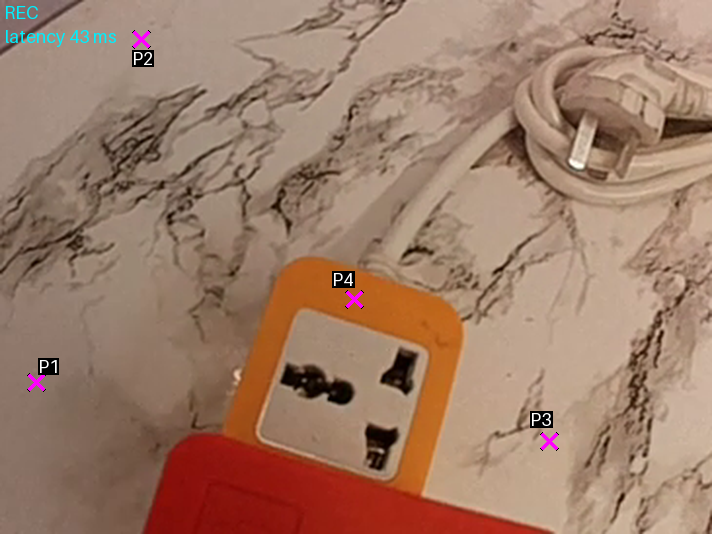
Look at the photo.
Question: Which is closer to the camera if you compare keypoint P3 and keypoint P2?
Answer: keypoint P3

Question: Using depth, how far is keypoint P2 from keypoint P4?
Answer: around 13.0 cm

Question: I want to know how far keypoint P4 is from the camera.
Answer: around 16.0 cm

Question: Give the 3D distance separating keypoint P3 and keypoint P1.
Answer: around 15.1 cm

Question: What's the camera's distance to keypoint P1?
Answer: around 17.1 cm

